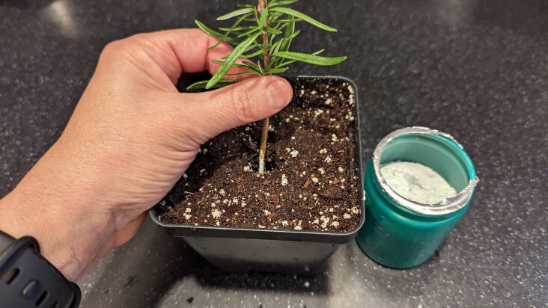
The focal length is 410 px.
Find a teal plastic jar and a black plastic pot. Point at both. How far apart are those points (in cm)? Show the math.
Teal plastic jar: pixel (403, 215), depth ≈ 17.8 cm
Black plastic pot: pixel (271, 239), depth ≈ 16.7 cm
Gap across the image ≈ 5.8 cm
Depth gap = 17.8 − 16.7 = 1.1 cm
Straight-line distance = √(gap across the image² + depth gap²) = √(5.8² + 1.1²) = 5.9 cm
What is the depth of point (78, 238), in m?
0.169
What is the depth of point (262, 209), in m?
0.172
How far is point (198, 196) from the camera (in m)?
0.178
